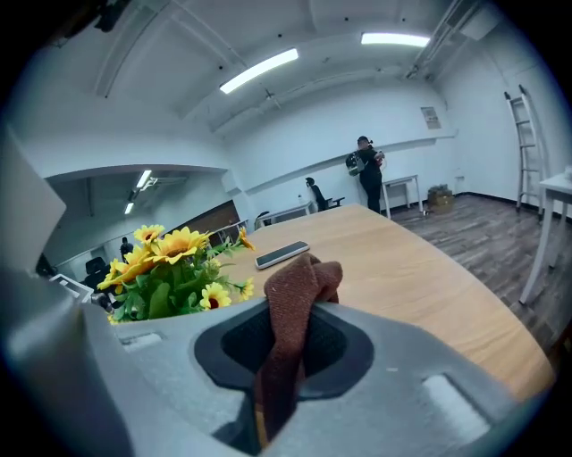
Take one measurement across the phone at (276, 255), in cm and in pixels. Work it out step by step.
Actual size ~ 16.9 cm
Edges: (256, 264), (307, 244)
Size in pixels = sqrt((307 - 256)**2 + (264 - 244)**2) = 55 px
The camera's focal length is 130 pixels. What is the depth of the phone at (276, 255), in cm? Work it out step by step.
Depth = focal length * actual size / size in pixels = 130 * 16.9 / 55 = 39.9 cm
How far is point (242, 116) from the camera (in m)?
2.44
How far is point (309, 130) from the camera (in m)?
2.48
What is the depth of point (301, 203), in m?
2.33
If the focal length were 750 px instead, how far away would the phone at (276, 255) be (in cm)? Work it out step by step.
Depth = focal length * actual size / size in pixels = 750 * 16.9 / 55 = 230.5 cm
